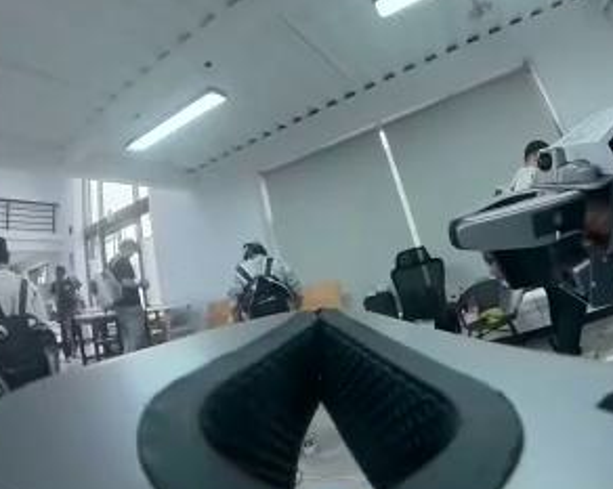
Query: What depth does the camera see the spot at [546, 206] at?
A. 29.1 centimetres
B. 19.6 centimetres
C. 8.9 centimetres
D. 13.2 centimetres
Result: B.
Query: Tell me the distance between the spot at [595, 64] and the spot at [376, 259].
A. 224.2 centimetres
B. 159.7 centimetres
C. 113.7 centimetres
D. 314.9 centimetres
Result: D.
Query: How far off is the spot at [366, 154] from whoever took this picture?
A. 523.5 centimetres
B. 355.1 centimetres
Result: B.
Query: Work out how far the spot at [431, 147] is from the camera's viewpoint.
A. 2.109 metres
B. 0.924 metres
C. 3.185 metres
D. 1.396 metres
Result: C.
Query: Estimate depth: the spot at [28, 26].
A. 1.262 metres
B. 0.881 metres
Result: A.
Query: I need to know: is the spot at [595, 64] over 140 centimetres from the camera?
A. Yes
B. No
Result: A.
